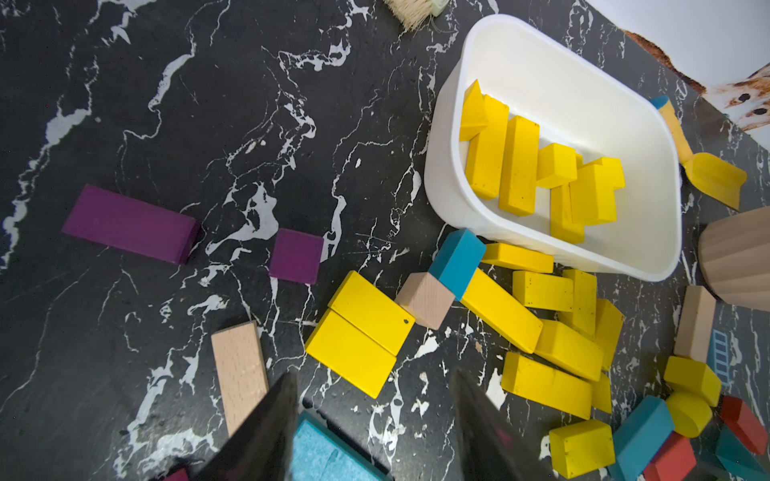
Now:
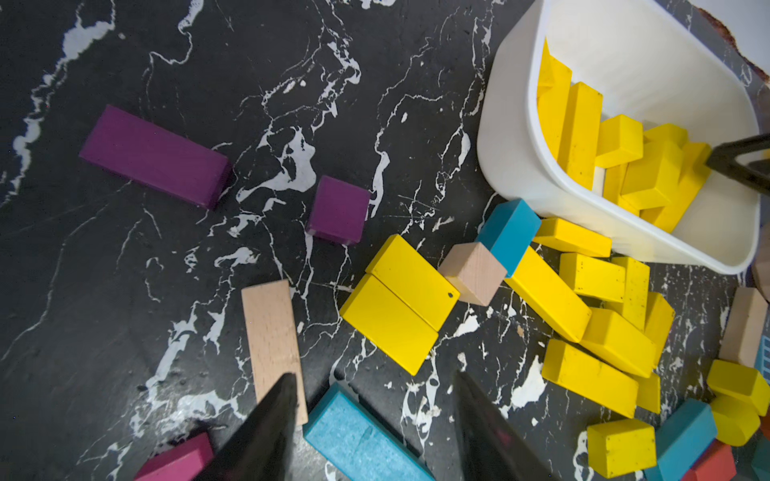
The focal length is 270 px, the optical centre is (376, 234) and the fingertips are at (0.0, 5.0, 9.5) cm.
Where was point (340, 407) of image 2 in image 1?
[306, 434]
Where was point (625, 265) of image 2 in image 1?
[572, 277]
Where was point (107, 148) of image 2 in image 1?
[86, 222]
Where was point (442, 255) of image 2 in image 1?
[399, 284]
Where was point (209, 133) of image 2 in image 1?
[179, 195]
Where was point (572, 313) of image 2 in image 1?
[523, 327]
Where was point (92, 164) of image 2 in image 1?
[73, 237]
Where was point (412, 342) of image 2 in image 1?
[372, 368]
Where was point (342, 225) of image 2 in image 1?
[298, 271]
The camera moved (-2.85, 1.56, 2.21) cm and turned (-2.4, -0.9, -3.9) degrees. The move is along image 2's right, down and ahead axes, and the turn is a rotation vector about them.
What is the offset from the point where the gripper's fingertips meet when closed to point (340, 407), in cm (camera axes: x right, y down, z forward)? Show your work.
Match in image 1: (306, 434)
Lens distortion: small
Without the rotation = (306, 434) rotated by (2.4, 0.9, 3.9) degrees = (300, 411)
Disparity in x = 300 - 340 = -40 px
Pixels from centre = 300 - 376 = -76 px
Depth = (focal length * move right - pixels from centre * move ahead) / disparity = (270 * (-2.85) - (-76) * 2.21) / (-40) = (-769.5 - (-167.96)) / (-40) = -601.54 / (-40) = 15.0 cm
Right of the camera ≈ -2.0 cm
Down from the camera ≈ 9.0 cm
From the fingertips = (right, down, depth) - fingertips = (-2.0, 9.0, 15.0) - (0.0, 5.0, 9.5) = (-2.0, 4.0, 5.5) cm
Is that point where the fingertips would close? no
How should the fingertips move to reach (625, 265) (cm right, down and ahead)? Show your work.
Match in image 1: (572, 277)
Lens distortion: small
Without the rotation = (572, 277) rotated by (2.4, 0.9, 3.9) degrees = (574, 279)
Disparity in x = 574 - 625 = -51 px
Pixels from centre = 574 - 376 = 198 px
Depth = (focal length * move right - pixels from centre * move ahead) / disparity = (270 * (-2.85) - 198 * 2.21) / (-51) = (-769.5 - 437.58) / (-51) = -1207.08 / (-51) = 23.7 cm
Right of the camera = (x - centre x) * depth / focal length = (625 - 376) * 23.7 / 270 = 21.9 cm
Down from the camera = (y - centre y) * depth / focal length = (265 - 234) * 23.7 / 270 = 2.7 cm
From the fingertips = (right, down, depth) - fingertips = (21.9, 2.7, 23.7) - (0.0, 5.0, 9.5) = (21.9, -2.3, 14.2) cm
Is that point where the fingertips would close? no
